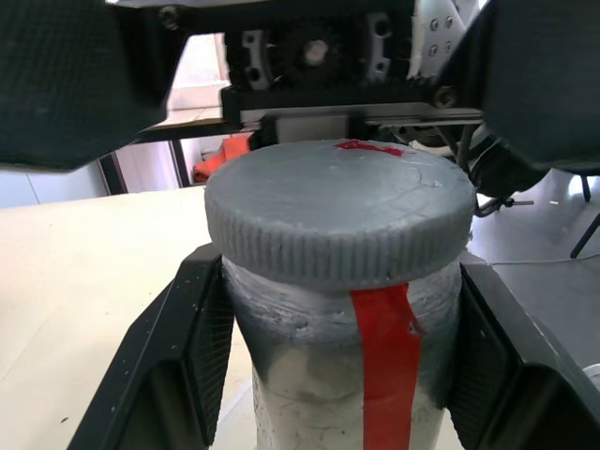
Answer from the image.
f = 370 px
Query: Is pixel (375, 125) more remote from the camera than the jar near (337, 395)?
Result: Yes.
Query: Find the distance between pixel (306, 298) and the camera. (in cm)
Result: Roughly 6.1 cm.
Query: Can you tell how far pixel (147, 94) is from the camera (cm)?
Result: Roughly 9.0 cm.
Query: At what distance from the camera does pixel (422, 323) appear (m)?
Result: Roughly 0.063 m.
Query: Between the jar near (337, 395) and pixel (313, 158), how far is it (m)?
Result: Roughly 0.048 m.
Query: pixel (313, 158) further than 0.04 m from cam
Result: Yes.
